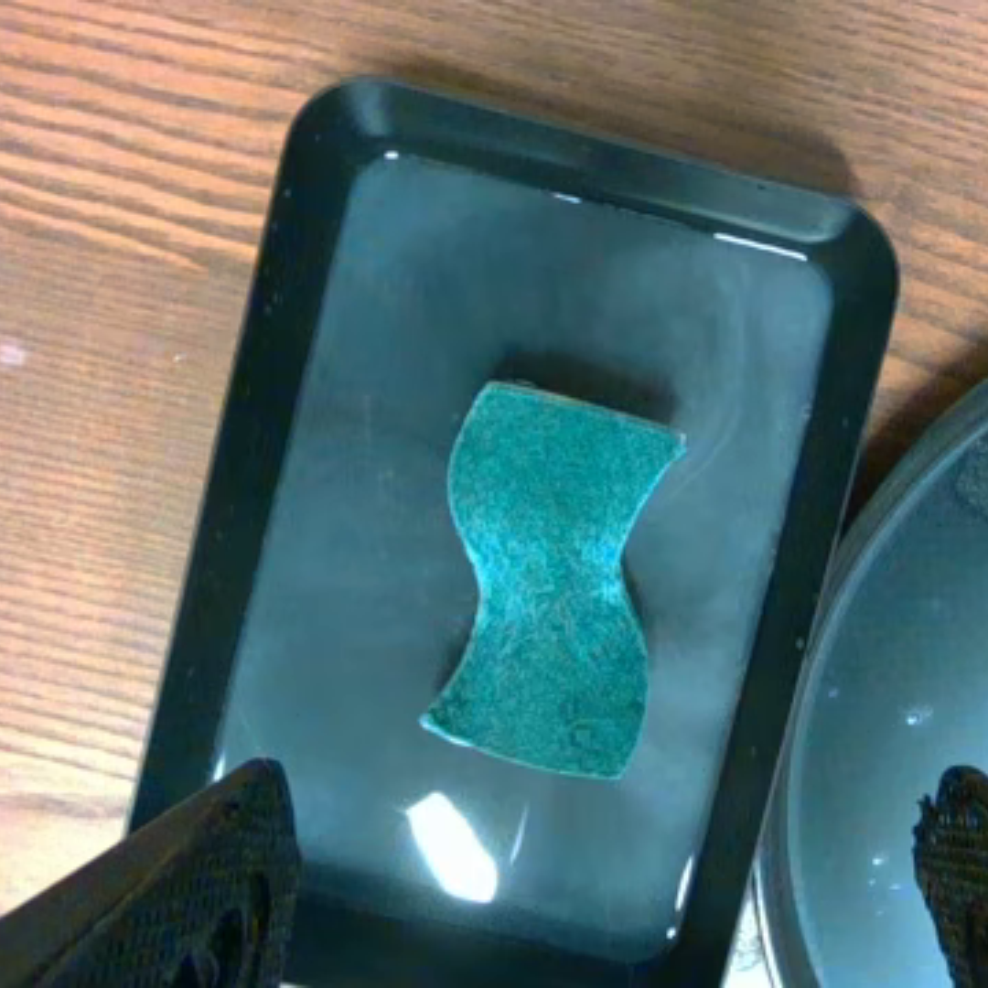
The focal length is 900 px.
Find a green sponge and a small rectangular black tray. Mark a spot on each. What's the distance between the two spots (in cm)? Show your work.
Green sponge: at (558, 462), depth ≈ 27.3 cm
Small rectangular black tray: at (498, 248), depth ≈ 30.1 cm
Difference in the image plane ≈ 7.7 cm
Depth difference = 30.1 - 27.3 = 2.8 cm
Straight-line distance = √(difference in the image plane² + depth difference²) = √(7.7² + 2.8²) = 8.2 cm
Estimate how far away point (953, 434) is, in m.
0.300
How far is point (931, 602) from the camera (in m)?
0.307
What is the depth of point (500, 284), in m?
0.302
